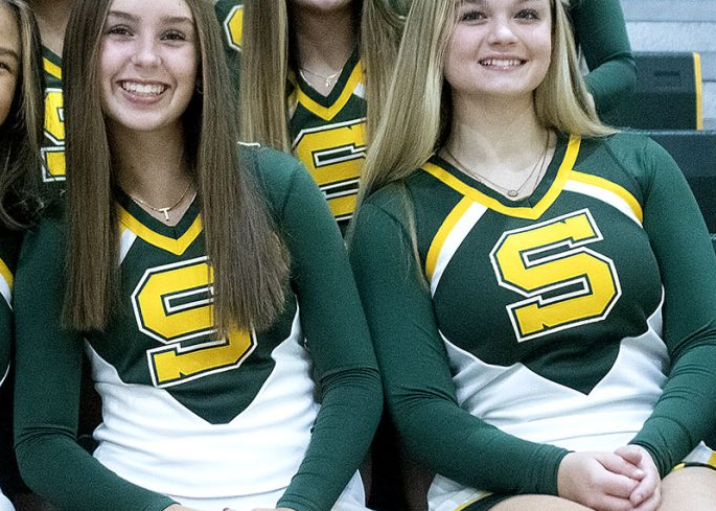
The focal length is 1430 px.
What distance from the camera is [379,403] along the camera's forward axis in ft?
5.48

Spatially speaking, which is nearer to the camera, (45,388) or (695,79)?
(45,388)

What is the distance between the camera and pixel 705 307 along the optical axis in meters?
1.71

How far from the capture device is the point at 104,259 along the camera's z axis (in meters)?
1.63

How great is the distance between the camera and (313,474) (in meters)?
1.58

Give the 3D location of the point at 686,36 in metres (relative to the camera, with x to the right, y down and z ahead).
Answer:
(0.73, -0.49, 3.18)

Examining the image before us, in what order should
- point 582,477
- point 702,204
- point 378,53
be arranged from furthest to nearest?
point 702,204 > point 378,53 > point 582,477

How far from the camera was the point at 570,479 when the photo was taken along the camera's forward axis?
154 centimetres

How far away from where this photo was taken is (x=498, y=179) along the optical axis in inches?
70.0

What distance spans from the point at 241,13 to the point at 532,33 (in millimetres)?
660

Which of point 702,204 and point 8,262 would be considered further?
point 702,204

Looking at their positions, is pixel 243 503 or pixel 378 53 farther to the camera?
pixel 378 53

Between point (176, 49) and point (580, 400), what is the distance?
2.06ft

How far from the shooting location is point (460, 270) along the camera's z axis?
1.71 meters

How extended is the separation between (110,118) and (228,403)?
0.38 meters

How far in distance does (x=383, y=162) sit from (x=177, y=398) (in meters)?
0.40

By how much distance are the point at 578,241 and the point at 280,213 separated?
36cm

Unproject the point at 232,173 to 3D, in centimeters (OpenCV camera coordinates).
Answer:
(-15, -10, 167)

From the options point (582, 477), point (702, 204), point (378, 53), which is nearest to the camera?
point (582, 477)

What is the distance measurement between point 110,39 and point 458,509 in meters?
0.68

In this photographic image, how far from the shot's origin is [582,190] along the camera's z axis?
175 cm

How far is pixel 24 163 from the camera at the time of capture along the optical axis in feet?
5.59

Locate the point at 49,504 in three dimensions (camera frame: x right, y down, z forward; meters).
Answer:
(-0.38, 0.31, 1.78)
